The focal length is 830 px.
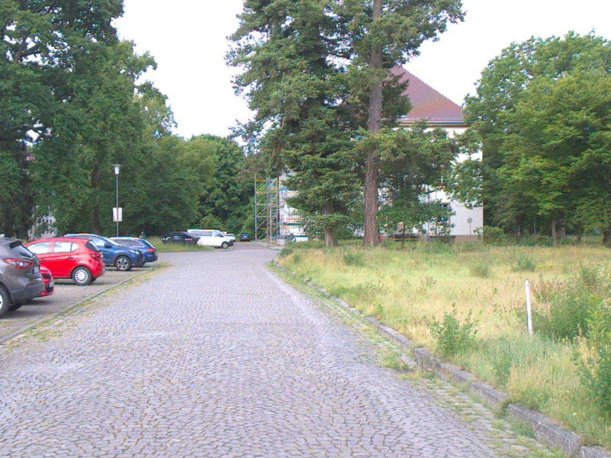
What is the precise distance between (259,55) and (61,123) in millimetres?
14480

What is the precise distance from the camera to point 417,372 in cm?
970

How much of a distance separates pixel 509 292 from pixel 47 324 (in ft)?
34.5

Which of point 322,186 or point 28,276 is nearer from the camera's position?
point 28,276

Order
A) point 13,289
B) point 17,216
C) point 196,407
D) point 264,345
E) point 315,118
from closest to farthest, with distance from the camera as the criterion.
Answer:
point 196,407, point 264,345, point 13,289, point 315,118, point 17,216

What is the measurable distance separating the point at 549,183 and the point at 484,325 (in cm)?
4701

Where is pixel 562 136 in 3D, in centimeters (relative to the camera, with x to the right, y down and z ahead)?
(1593, -548, 5245)

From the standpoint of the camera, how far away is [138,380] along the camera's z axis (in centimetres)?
894

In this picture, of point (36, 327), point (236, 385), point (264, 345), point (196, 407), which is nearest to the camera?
point (196, 407)

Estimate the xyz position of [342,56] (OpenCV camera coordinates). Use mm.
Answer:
(2400, -10794, 54713)

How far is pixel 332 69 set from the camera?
169 ft

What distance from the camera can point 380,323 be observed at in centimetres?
1420

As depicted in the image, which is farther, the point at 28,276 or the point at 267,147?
the point at 267,147

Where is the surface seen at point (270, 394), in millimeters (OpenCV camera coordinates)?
(-333, 1517, 7964)

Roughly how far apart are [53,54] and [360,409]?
6102cm

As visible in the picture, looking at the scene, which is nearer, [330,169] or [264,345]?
[264,345]

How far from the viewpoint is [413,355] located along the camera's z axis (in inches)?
442

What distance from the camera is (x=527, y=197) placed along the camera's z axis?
182 feet

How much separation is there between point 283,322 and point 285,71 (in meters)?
35.5

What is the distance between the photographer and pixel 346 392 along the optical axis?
26.9 feet

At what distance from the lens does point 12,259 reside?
54.0 feet

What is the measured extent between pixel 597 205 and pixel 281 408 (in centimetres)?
5009

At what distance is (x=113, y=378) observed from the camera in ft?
30.1
